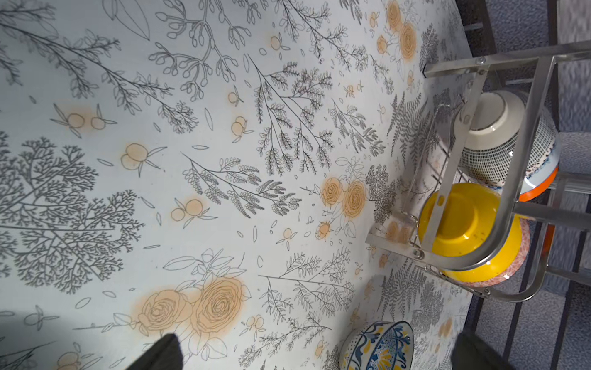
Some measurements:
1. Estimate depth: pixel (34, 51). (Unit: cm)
about 13.9 cm
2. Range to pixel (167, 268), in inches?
about 7.6 in
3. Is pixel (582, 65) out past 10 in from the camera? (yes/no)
yes
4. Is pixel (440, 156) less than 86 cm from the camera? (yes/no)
yes
